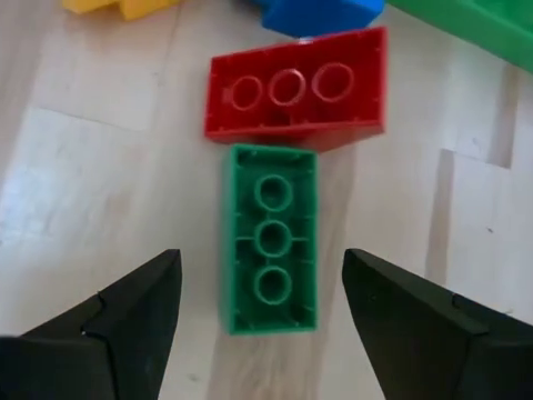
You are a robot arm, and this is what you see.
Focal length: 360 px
**Question:** Please estimate how far the long green brick at column 269, row 293 lies ahead of the gripper tips along its pointing axis. (Unit: centimetres)
**Answer:** 1.0 cm.

**Question:** Is my end effector aligned on the long green brick at column 269, row 293 inside 3 cm?
**Answer:** Yes.

